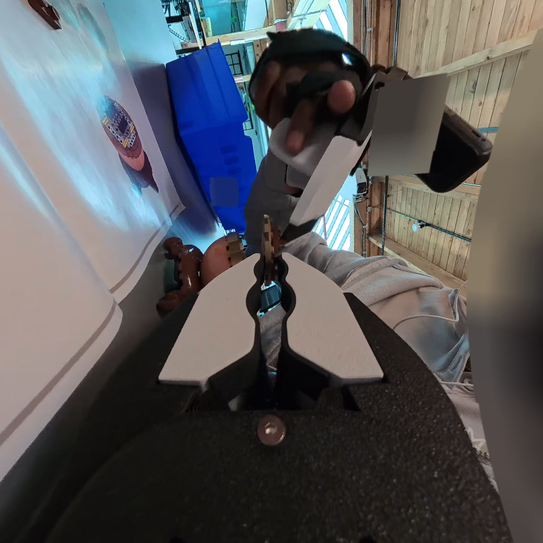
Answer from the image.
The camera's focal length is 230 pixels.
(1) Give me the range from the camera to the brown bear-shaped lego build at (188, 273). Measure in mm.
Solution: 169
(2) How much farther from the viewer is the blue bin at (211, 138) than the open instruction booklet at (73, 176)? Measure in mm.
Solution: 242
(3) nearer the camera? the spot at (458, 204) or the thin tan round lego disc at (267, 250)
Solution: thin tan round lego disc at (267, 250)
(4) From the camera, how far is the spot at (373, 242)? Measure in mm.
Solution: 4690
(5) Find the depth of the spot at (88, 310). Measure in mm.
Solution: 85
